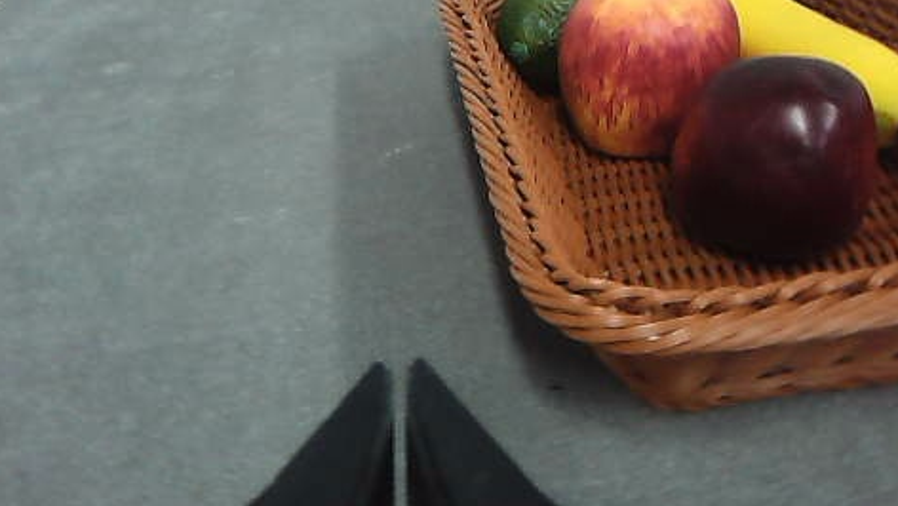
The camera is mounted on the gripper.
Dragging the mouse pointer from the green fruit near (548, 8) to the plum near (771, 153) in this image, which way would it move, left or right?
=> right
If the plum near (771, 153) and the green fruit near (548, 8) swapped places, which way would the green fruit near (548, 8) have to move across the image, right or left?
=> right
Someone sees this photo directly on a screen. Which half, right or left, should they look at to find the part of the wicker basket near (691, 331)?
=> right
